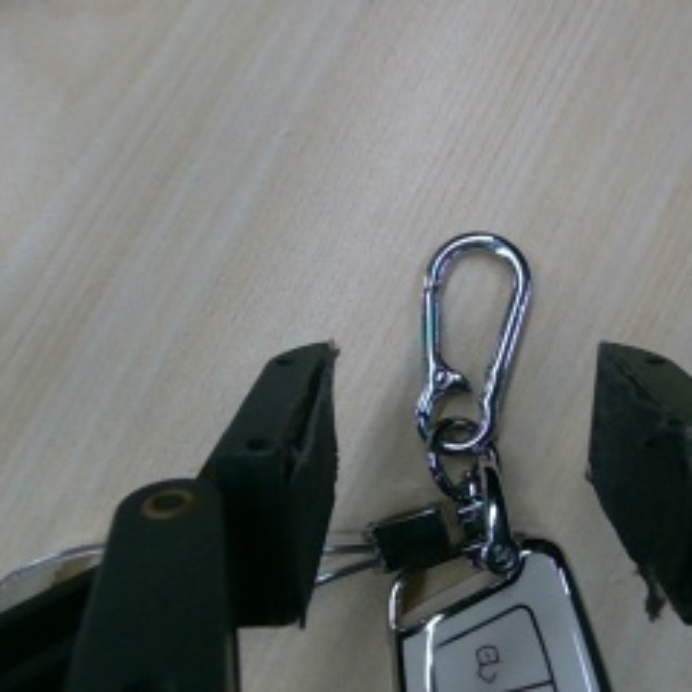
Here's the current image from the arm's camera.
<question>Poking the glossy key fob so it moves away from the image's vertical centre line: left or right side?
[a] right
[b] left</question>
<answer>b</answer>
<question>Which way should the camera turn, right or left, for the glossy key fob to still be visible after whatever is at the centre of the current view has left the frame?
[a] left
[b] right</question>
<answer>b</answer>
